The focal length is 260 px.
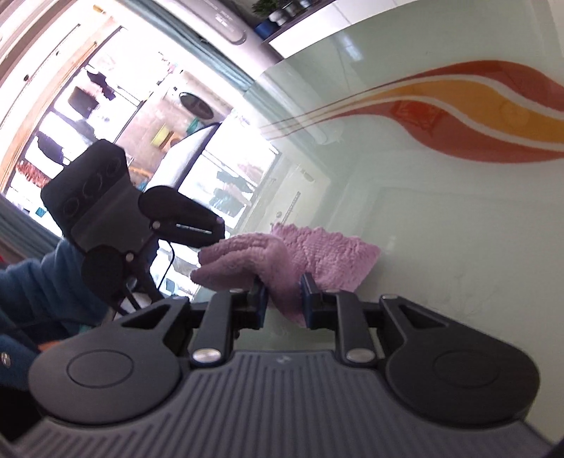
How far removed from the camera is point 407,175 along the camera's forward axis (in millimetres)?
198

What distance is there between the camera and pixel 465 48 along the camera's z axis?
0.204 m

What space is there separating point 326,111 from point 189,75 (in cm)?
293.2

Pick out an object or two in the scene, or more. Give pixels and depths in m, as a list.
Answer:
- towel (310, 254): 0.162 m

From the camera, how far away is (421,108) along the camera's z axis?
0.219m

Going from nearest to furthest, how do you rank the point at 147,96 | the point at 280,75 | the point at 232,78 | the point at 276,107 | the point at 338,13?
1. the point at 276,107
2. the point at 280,75
3. the point at 338,13
4. the point at 232,78
5. the point at 147,96

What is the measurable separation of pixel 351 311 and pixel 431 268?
9.9 centimetres

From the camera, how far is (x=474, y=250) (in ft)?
0.430

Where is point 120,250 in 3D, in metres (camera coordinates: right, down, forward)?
(-0.130, 0.024, 0.176)

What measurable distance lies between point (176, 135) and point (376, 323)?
4.103 m

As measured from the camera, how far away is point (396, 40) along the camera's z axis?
12.55 inches

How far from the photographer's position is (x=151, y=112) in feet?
11.042

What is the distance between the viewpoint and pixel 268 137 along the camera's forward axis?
17.48 inches

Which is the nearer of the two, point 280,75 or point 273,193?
point 273,193

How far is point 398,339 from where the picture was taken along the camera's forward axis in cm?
6.4

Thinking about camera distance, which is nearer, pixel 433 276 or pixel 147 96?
pixel 433 276

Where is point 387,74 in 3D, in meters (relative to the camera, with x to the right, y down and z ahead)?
(0.135, -0.193, 0.290)

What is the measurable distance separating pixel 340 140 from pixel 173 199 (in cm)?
19.4
